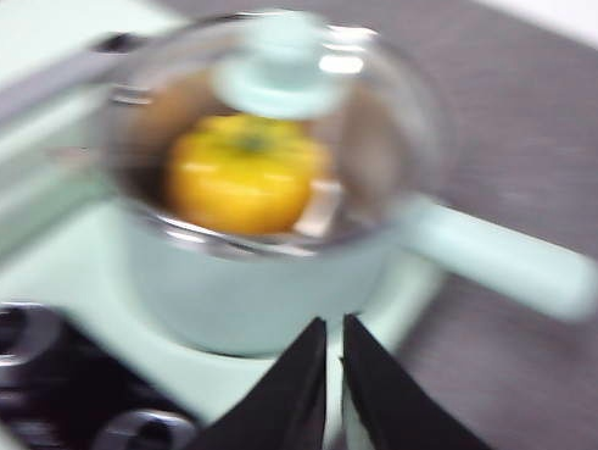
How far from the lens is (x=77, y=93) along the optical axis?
0.308 metres

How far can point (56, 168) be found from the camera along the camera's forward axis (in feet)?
0.976

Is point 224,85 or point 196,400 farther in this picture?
point 196,400

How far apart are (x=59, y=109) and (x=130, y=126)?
0.066 m

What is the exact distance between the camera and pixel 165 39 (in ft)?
0.865

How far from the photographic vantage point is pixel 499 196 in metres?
0.431

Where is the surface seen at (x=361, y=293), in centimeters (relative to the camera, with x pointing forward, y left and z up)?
(25.7, -2.9, -3.2)

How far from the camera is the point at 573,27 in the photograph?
1.978 feet

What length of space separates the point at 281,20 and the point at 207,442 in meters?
0.182

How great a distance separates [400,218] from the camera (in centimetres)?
22.2

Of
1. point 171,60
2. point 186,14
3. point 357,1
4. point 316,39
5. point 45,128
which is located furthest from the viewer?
point 357,1

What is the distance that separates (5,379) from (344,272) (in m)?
0.151

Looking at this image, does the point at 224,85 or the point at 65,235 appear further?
the point at 65,235

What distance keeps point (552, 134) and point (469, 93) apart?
86 mm

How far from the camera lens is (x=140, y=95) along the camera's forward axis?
0.269m

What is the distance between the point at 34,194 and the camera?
0.290 metres

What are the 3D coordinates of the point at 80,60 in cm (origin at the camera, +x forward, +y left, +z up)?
(28.9, 11.2, 8.5)

